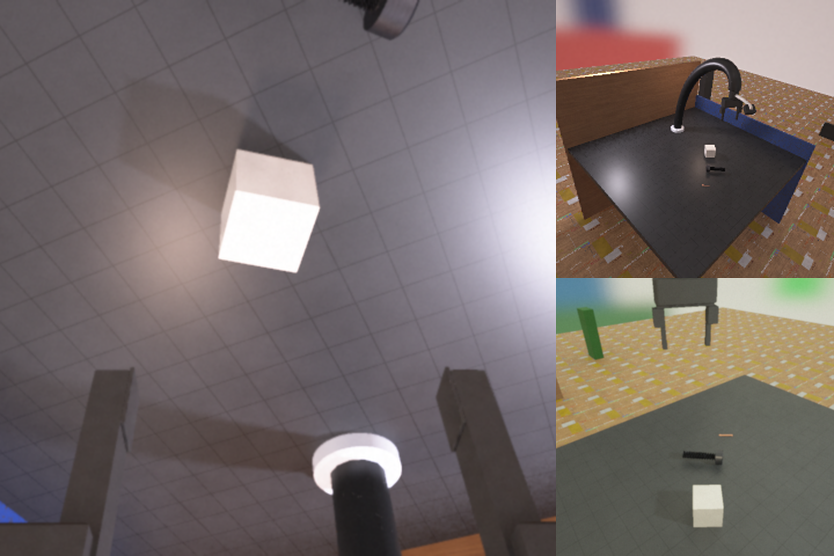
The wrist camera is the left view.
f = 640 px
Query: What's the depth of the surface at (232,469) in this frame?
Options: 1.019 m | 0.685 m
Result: 0.685 m
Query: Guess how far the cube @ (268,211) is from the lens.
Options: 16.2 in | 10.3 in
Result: 16.2 in
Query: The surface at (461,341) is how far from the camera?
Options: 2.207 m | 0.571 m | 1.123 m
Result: 0.571 m
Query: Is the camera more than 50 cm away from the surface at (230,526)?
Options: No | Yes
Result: Yes
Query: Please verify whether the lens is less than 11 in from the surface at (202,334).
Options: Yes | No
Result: No
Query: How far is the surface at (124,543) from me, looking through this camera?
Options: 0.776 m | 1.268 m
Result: 0.776 m
